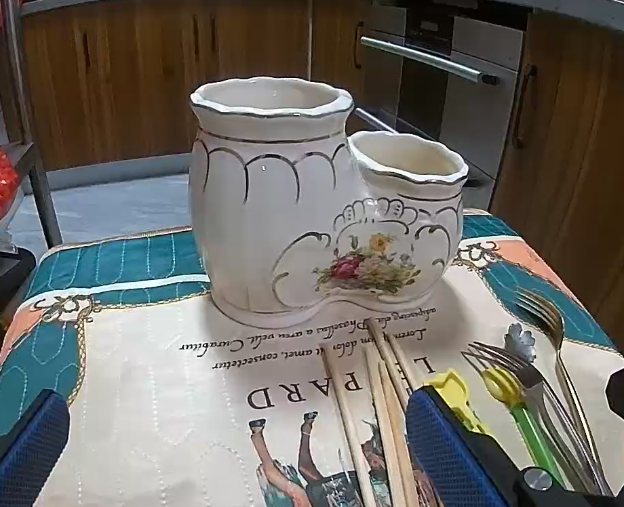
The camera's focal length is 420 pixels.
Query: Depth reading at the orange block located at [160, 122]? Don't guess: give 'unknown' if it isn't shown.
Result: unknown
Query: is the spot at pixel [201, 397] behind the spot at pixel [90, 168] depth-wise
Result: Nope
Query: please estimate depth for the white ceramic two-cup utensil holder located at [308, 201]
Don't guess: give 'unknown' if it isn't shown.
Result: Approx. 199mm
